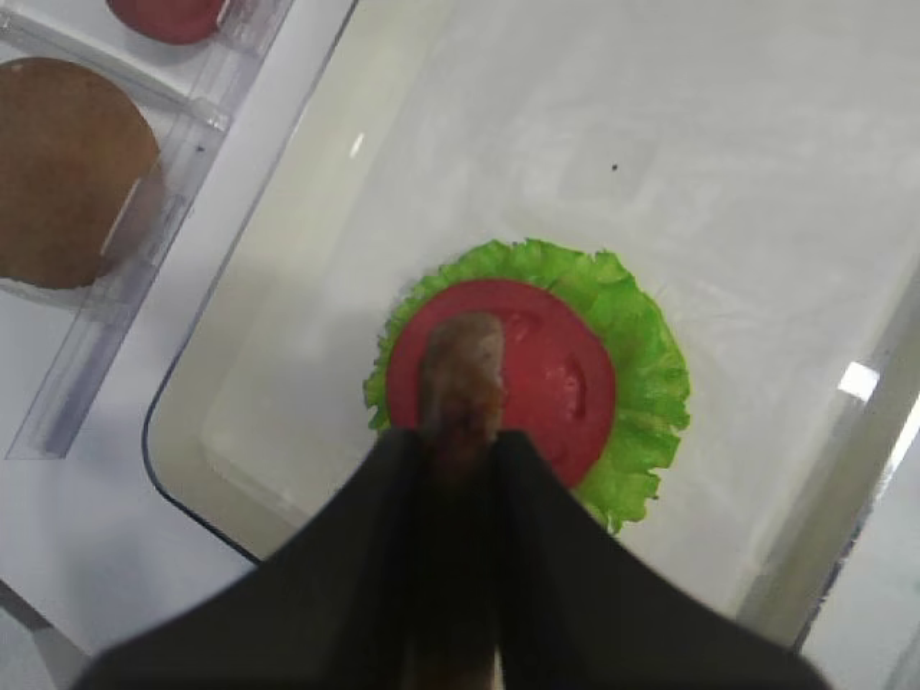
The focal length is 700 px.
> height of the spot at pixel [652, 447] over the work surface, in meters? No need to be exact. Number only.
0.02
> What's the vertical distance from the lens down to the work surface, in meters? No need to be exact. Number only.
0.27
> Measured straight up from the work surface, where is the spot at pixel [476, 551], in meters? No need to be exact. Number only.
0.17
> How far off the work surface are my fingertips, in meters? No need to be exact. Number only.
0.16
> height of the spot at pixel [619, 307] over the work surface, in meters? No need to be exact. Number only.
0.02
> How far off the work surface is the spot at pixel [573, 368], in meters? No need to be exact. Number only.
0.03
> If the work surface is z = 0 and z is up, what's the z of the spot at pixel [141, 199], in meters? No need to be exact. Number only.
0.02
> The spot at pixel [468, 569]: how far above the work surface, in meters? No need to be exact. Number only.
0.17
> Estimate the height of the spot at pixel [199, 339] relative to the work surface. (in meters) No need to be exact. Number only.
0.02
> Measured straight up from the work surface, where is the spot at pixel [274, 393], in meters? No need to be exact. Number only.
0.00
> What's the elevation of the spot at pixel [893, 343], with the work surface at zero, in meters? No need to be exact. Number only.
0.00
